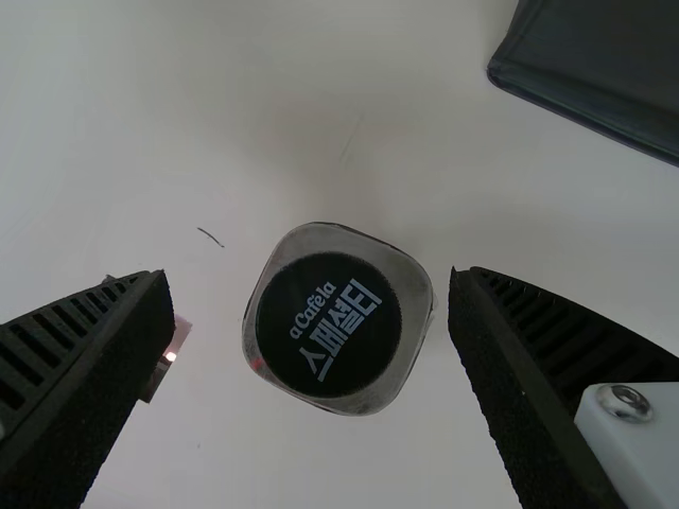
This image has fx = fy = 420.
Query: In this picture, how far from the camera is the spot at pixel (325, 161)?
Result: 283 millimetres
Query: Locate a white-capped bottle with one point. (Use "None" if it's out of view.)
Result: None
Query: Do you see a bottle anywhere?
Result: Yes
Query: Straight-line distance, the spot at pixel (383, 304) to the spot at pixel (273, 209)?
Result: 185 millimetres
